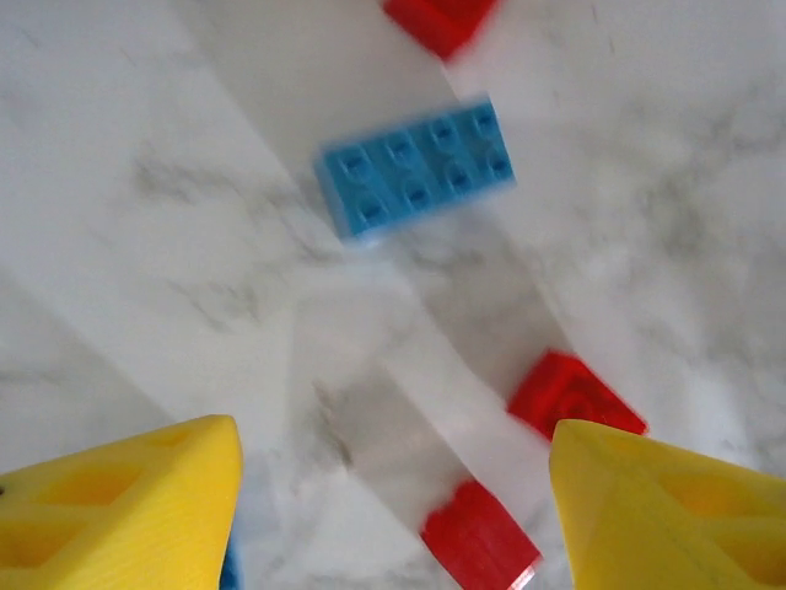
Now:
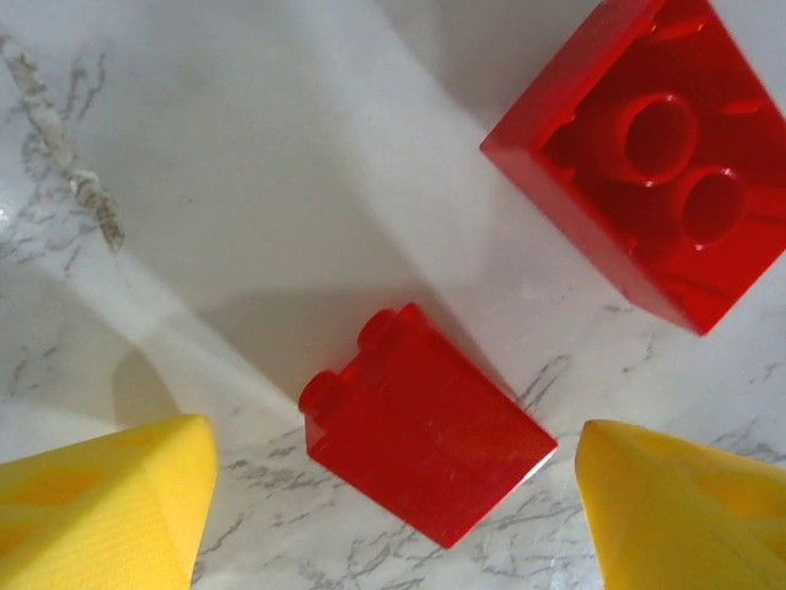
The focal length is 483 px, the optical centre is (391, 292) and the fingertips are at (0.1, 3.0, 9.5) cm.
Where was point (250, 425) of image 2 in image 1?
[393, 550]
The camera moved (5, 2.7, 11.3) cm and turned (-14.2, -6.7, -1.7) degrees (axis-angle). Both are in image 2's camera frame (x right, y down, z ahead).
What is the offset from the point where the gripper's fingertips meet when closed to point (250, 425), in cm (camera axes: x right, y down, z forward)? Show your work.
In image 1: (393, 550)
Lens distortion: small
With the camera's turn undone = (393, 550) rotated by (14.2, 6.7, 1.7) degrees = (442, 413)
Disparity in x = 442 - 250 = 192 px
Pixels from centre = 442 - 391 = 51 px
Depth = (focal length * move right - pixels from centre * move ahead) / disparity = (483 * 5 - 51 * 11.3) / 192 = (2415 - 576.3) / 192 = 1838.7 / 192 = 9.6 cm
Right of the camera = (x - centre x) * depth / focal length = (250 - 391) * 9.6 / 483 = -2.8 cm
Down from the camera = (y - centre y) * depth / focal length = (425 - 292) * 9.6 / 483 = 2.6 cm
From the fingertips = (right, down, depth) - fingertips = (-2.8, 2.6, 9.6) - (0.1, 3.0, 9.5) = (-2.9, -0.4, 0.1) cm
Would closing now pinch that exact spot? maybe
